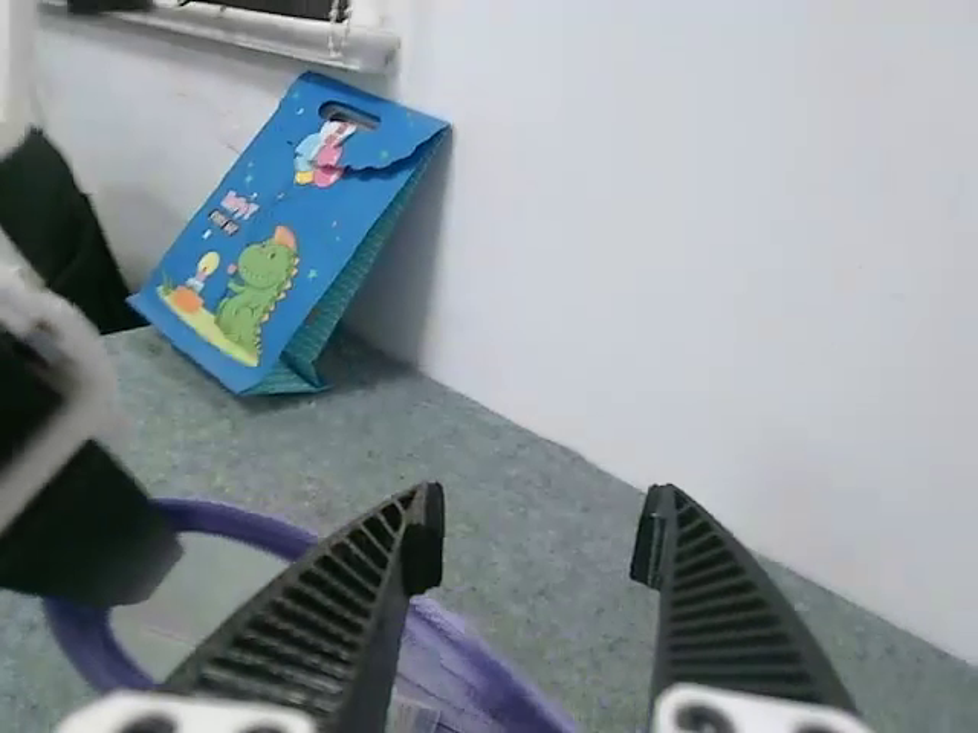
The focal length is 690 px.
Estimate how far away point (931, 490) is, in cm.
40.1
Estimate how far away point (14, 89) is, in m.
1.09
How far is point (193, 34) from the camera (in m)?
0.75
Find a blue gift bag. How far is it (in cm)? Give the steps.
Location: (292, 229)
Edges: (206, 370), (404, 106)
Size in pixels = sqrt((404 - 206)^2 + (370 - 106)^2) = 330 px
Physical size ≈ 26.6 cm
Distance = focal length * physical size / size in pixels = 690 * 26.6 / 330 = 55.6 cm
